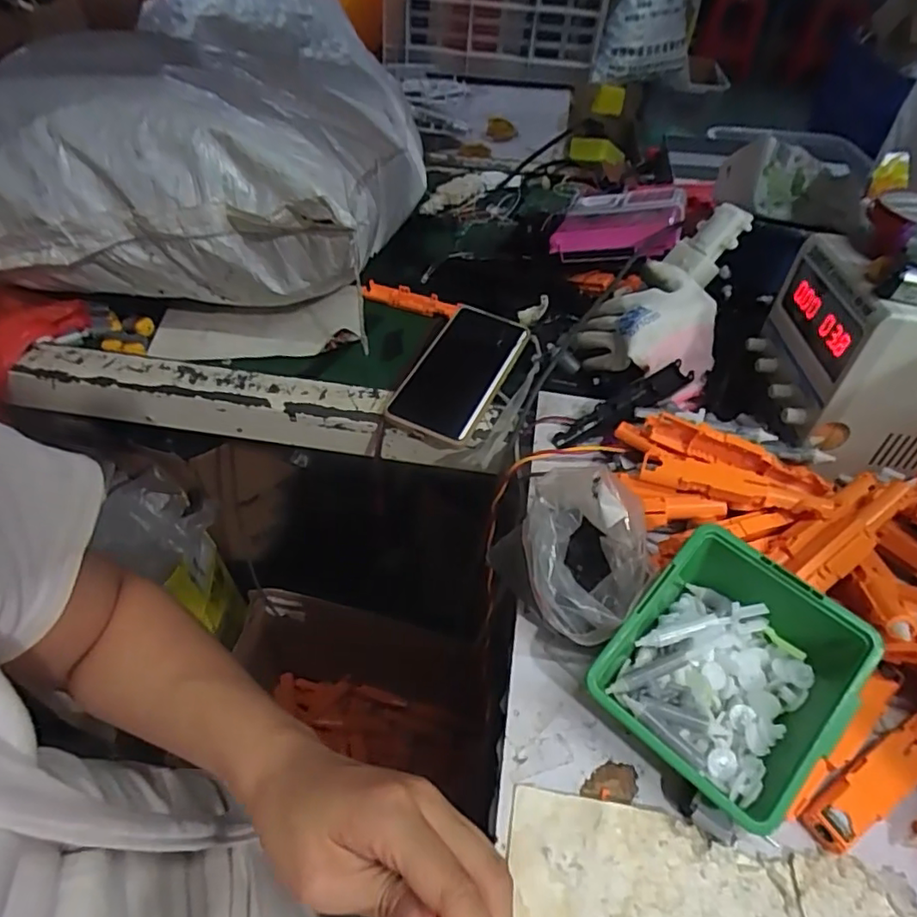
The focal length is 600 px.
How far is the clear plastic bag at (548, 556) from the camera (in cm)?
37.2
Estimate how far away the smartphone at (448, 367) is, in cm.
55.8
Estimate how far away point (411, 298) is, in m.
0.65
